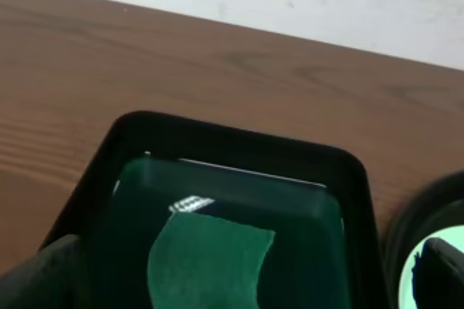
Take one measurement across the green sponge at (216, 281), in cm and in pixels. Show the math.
Physical size ≈ 5.9 cm
Endpoints: (148, 281), (257, 281)
Size in the image = 257 - 148 = 109 px
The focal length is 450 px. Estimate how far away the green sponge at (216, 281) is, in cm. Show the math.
Depth = focal length · physical size / size in the image = 450 · 5.9 / 109 = 24.4 cm
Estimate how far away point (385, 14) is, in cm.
58.6
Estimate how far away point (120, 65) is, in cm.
47.2
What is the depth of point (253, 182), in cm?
35.4
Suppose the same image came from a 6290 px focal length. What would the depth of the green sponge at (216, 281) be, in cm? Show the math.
Depth = focal length · physical size / size in the image = 6290 · 5.9 / 109 = 340.5 cm
